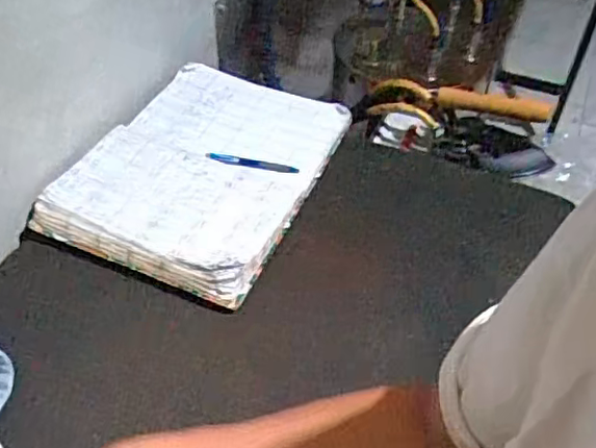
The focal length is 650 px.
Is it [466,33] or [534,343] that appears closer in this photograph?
[534,343]

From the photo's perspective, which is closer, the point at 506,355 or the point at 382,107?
the point at 506,355

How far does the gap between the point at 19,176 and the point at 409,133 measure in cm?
61.6

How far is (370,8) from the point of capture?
1546 millimetres

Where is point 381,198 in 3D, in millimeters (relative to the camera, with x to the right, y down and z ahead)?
(122, -37, 951)

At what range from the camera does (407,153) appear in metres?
1.015

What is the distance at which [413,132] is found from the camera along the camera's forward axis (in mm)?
1096

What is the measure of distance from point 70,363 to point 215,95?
0.479m

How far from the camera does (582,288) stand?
257 mm

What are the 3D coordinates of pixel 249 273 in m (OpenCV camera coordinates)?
(-0.061, 0.061, 0.802)

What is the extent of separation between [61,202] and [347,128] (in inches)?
17.18

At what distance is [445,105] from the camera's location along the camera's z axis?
1036 mm

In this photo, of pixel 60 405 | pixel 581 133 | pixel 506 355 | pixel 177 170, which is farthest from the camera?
pixel 581 133

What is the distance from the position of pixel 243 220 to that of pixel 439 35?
866mm

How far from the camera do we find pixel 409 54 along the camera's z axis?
1.512m

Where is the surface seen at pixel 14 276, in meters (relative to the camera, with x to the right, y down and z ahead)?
(-0.366, 0.068, 0.830)

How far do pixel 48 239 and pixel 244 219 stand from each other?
0.258 meters

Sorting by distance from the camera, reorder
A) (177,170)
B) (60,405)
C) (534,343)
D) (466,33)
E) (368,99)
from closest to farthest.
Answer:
(534,343)
(60,405)
(177,170)
(368,99)
(466,33)

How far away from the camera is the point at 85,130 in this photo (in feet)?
3.059

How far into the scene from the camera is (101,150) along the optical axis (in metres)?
0.931

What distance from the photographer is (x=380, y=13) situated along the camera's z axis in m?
1.574

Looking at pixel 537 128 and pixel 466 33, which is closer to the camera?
pixel 537 128

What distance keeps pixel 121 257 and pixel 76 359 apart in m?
0.144
